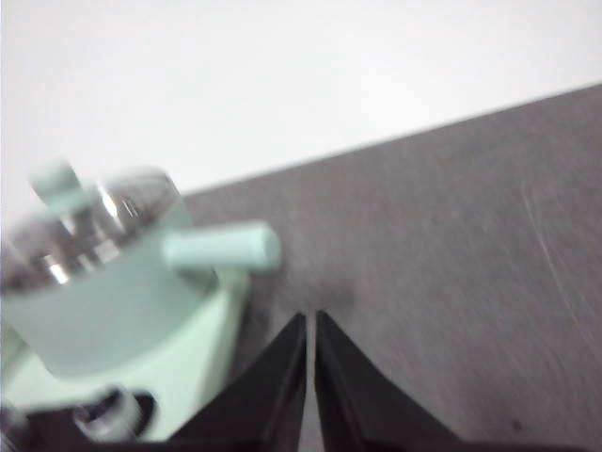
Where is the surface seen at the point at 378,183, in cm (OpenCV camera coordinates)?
(9.9, -5.8, 59.7)

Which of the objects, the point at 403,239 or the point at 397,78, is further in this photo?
the point at 397,78

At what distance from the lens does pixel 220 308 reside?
0.34m

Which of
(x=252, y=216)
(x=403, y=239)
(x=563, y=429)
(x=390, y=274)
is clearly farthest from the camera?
(x=252, y=216)

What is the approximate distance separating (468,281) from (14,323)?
357 mm

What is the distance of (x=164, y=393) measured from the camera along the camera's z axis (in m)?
0.28

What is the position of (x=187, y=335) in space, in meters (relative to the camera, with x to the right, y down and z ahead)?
(-0.093, 0.085, 0.326)

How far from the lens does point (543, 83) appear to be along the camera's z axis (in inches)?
26.24

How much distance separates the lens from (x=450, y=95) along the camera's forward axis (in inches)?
26.86

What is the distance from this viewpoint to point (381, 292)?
0.39m

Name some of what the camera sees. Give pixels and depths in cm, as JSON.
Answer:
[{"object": "steamer", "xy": [95, 292], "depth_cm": 28.7}]

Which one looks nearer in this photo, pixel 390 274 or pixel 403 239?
pixel 390 274

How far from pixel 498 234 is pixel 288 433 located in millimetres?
380

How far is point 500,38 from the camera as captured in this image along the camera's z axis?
63.9cm

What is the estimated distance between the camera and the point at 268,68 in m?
0.68

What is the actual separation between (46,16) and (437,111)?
0.63 meters

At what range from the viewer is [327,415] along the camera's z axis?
9.8 cm

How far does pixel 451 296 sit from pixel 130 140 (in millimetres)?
616
